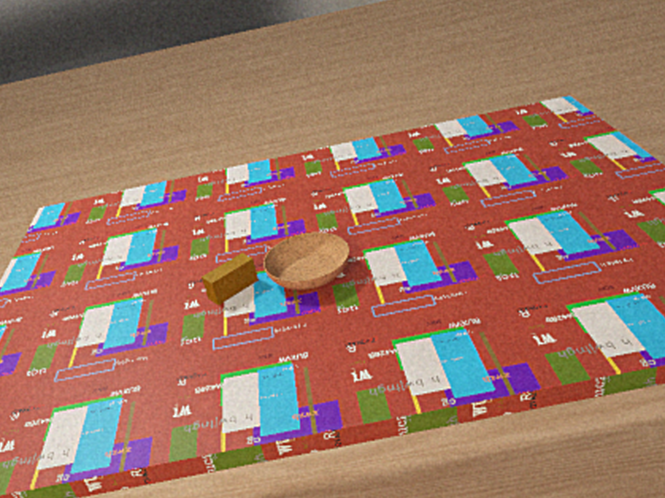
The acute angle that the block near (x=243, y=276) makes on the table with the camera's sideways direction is 43 deg.
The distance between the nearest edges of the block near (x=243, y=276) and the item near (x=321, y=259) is 14 mm.
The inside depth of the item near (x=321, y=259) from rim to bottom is 26 mm.
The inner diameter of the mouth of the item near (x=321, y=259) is 114 mm.
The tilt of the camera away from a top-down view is 58 deg.
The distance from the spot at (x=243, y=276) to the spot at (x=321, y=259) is 112 mm.
